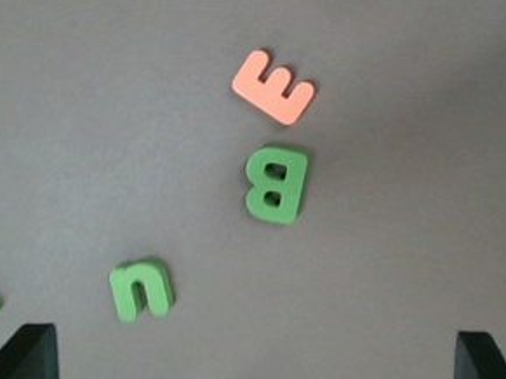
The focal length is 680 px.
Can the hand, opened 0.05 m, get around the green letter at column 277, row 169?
yep
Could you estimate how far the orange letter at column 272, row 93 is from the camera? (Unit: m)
Its depth is about 0.284 m.
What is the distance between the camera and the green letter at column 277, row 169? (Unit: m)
Depth: 0.294 m.
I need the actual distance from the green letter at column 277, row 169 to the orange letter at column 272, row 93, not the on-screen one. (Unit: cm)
Around 3.4 cm.
